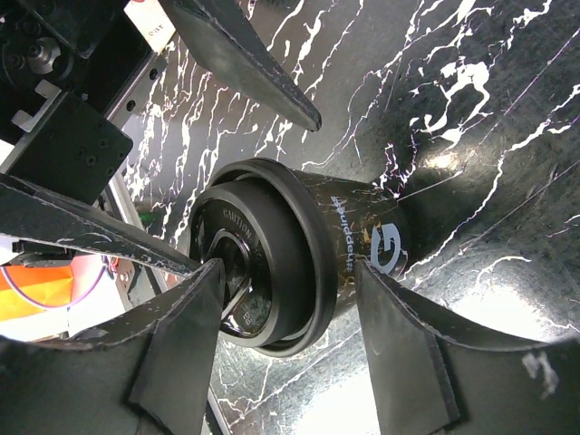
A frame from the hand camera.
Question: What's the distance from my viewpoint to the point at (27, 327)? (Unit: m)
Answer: Approximately 0.844 m.

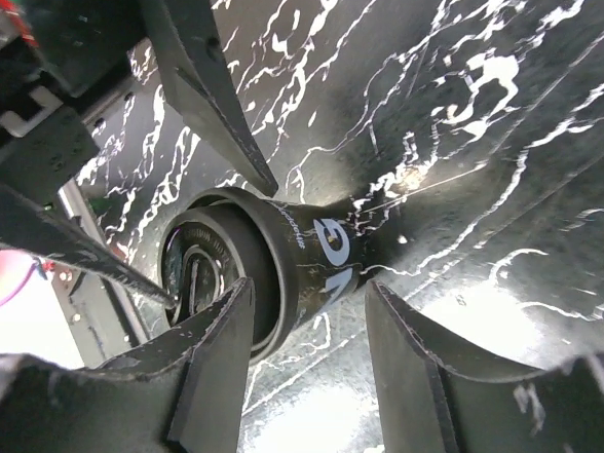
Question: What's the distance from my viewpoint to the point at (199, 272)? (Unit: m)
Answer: Approximately 0.194 m.

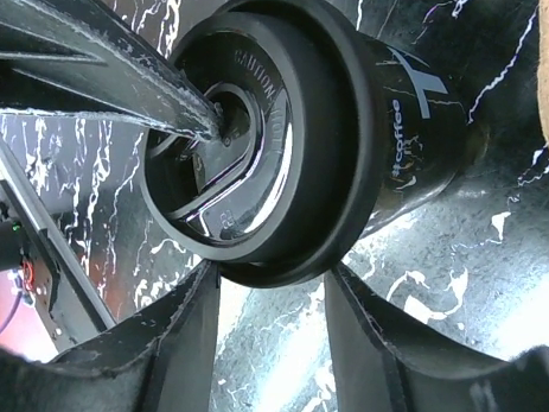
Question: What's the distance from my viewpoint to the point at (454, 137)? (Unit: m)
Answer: Approximately 0.171 m.

